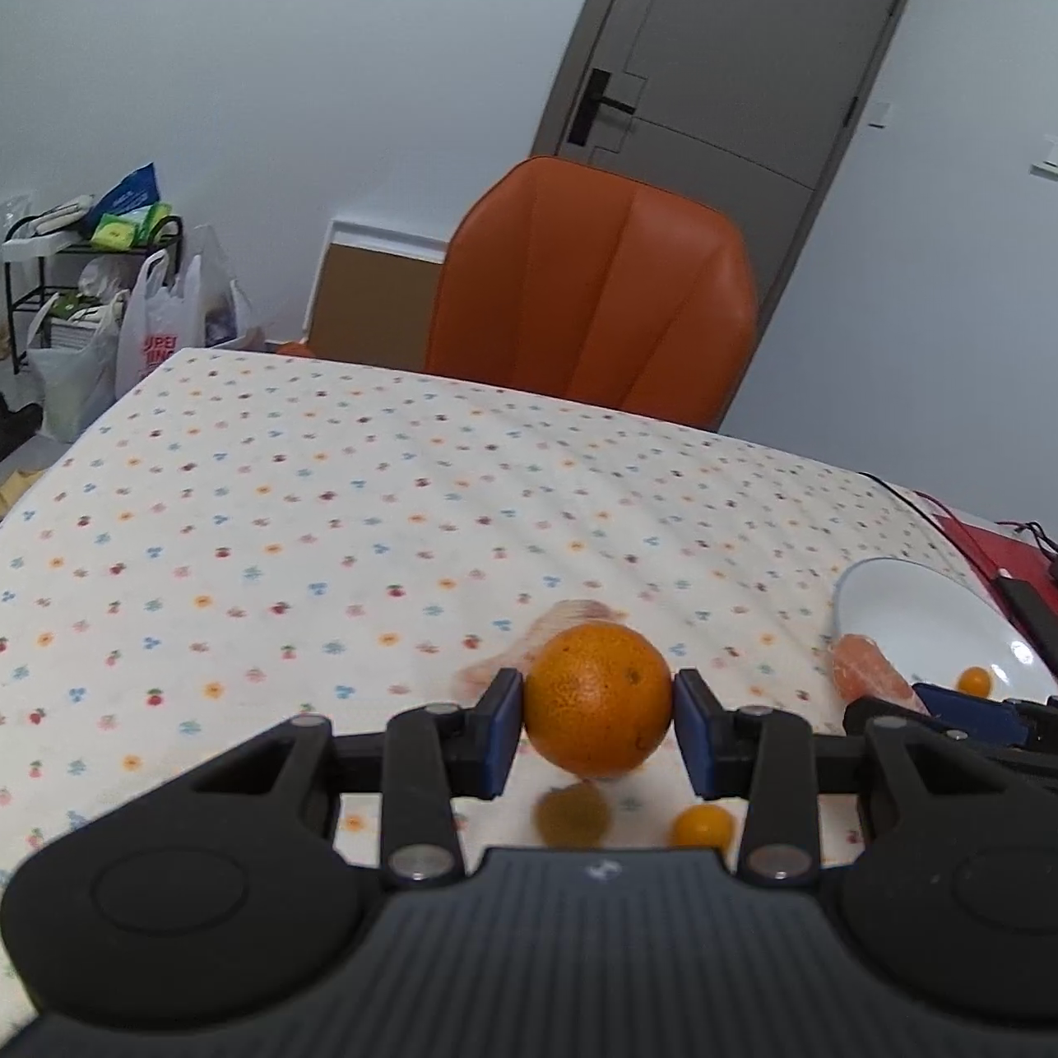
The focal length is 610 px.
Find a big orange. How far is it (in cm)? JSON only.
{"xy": [597, 699], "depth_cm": 14.1}
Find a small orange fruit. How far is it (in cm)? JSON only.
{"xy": [702, 825], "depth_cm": 21.2}
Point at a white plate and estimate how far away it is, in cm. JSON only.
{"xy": [935, 628], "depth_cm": 37.6}
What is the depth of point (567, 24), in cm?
122.7
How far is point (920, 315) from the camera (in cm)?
122.9
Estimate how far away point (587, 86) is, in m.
1.35
